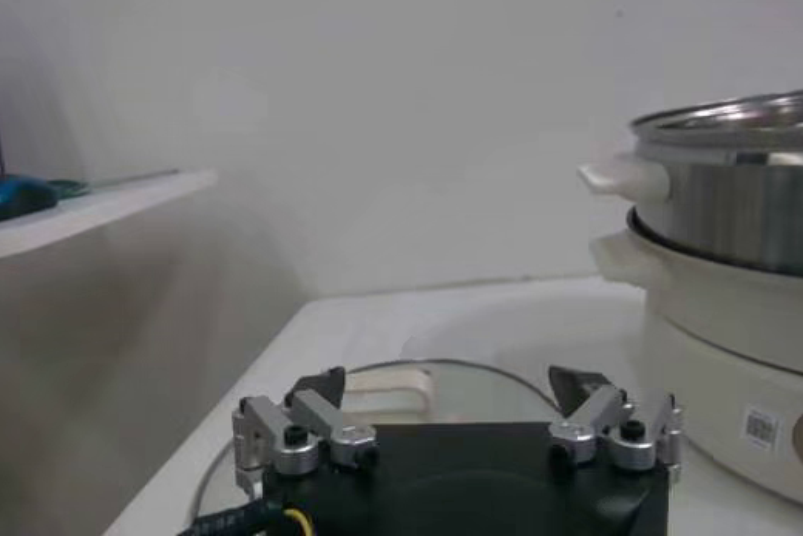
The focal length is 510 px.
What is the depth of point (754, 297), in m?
0.27
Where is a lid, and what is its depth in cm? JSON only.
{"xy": [792, 128], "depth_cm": 23.4}
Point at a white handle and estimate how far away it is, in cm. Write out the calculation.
Pixel: (630, 178)
Endpoints: (582, 178), (669, 178)
Size in pixels = 669 - 582 = 87 px
True size ≈ 5.2 cm
Depth = focal length * true size / size in pixels = 510 * 5.2 / 87 = 30.5 cm
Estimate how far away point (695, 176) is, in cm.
28.2
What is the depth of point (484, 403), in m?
0.43
